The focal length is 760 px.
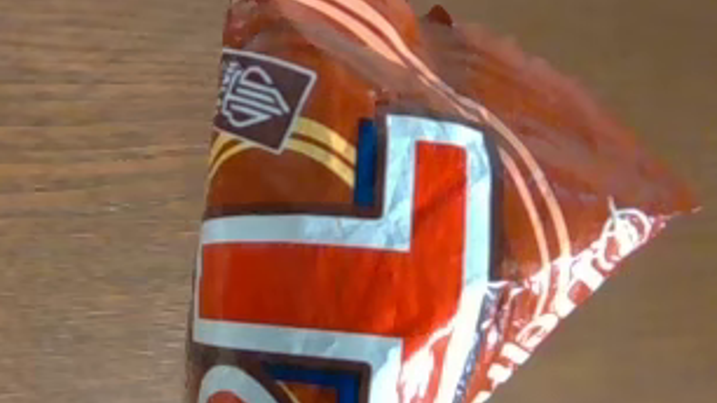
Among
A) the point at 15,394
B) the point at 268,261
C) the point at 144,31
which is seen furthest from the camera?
the point at 144,31

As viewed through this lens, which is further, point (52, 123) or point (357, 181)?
point (52, 123)

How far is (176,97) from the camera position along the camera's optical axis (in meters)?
0.227

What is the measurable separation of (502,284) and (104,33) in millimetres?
176

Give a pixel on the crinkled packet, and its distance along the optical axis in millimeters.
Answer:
(366, 272), 72 millimeters

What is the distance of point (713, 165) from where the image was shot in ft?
1.244

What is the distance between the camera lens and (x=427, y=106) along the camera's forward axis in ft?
0.269

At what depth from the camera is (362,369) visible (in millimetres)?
71

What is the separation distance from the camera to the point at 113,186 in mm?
210

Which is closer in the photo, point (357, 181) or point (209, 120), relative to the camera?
point (357, 181)

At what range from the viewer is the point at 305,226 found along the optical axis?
0.243ft

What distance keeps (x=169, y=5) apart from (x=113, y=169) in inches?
2.21

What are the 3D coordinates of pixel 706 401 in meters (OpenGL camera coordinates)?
(0.149, -0.087, -0.342)

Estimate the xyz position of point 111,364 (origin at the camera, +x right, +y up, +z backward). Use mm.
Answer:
(-67, -44, -199)

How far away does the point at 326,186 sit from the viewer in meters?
0.075

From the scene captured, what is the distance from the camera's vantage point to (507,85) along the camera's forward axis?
0.313ft

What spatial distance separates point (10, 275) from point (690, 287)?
0.286 metres

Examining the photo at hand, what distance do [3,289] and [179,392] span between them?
0.186 ft
